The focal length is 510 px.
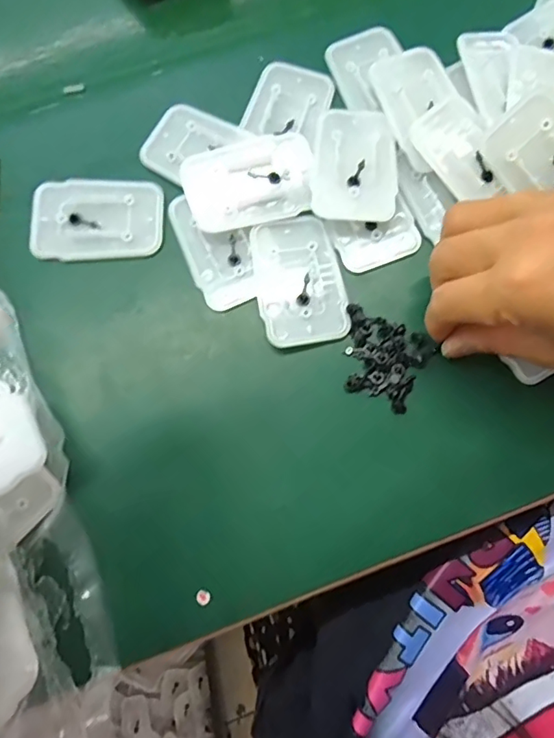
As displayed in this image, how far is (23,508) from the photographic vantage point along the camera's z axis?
24.7cm

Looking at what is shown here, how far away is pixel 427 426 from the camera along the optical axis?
311mm

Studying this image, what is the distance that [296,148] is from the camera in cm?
27.1

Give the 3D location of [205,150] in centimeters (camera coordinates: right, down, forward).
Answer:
(-3.7, -11.8, 27.3)

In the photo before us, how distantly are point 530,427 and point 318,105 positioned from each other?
0.222 metres

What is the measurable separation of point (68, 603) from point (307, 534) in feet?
0.408

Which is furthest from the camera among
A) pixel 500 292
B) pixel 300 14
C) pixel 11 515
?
pixel 300 14

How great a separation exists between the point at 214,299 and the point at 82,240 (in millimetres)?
78

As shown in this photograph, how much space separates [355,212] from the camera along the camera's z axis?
260 millimetres

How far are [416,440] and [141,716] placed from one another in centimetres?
79.3

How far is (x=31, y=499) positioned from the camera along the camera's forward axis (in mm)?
251

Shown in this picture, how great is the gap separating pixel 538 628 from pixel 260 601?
132mm

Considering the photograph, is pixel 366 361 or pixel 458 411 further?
pixel 458 411

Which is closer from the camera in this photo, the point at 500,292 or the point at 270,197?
the point at 500,292

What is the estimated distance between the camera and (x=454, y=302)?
20.5cm

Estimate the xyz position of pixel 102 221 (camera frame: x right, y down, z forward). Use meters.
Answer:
(-0.092, -0.080, 0.277)

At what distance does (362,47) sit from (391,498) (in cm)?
26.6

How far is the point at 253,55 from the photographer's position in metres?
0.295

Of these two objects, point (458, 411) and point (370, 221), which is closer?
point (370, 221)

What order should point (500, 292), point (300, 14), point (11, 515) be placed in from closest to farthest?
point (500, 292) → point (11, 515) → point (300, 14)

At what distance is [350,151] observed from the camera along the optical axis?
268 mm

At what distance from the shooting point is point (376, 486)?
309 millimetres

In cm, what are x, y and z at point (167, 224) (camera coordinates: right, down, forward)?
(-5.8, -7.8, 27.6)
